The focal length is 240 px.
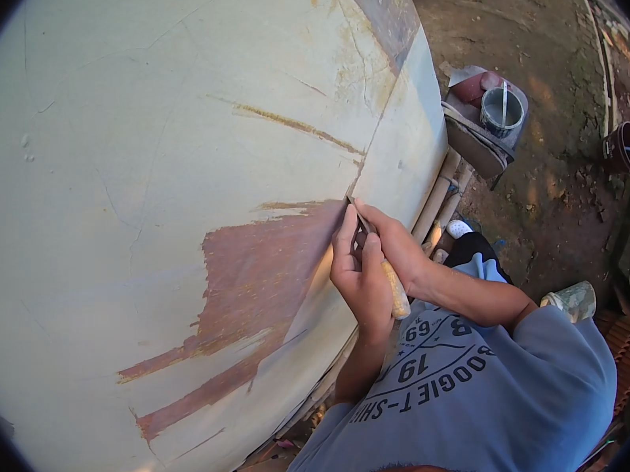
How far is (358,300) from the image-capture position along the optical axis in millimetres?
268

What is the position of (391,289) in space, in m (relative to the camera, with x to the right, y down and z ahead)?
(0.089, 0.063, 0.270)

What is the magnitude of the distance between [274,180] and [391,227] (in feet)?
0.51

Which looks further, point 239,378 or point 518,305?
point 239,378

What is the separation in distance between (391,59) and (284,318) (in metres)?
0.38

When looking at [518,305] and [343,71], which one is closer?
[343,71]

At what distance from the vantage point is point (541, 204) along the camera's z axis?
1042 mm

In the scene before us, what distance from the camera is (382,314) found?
0.26 metres

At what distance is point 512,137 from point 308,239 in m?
1.14

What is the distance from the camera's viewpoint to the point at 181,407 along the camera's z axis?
0.23m

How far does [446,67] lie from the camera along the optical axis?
1.22 m

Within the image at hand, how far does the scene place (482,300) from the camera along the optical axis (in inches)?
10.60

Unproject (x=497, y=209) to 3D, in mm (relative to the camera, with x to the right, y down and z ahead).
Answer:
(1173, -164, 1237)

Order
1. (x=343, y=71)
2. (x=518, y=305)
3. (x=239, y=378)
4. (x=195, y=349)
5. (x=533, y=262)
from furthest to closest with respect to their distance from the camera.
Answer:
(x=533, y=262) > (x=239, y=378) > (x=518, y=305) > (x=195, y=349) > (x=343, y=71)

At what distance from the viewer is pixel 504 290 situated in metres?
0.28

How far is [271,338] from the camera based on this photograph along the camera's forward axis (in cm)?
35.6

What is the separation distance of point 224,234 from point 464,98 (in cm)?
123.0

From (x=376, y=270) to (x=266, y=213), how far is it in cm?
13.5

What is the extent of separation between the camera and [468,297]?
0.27 metres

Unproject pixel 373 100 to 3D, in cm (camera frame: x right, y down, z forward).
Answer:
(6.6, -15.2, 23.9)

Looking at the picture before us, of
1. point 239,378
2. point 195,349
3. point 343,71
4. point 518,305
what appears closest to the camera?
point 343,71

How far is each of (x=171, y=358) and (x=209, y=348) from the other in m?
0.05
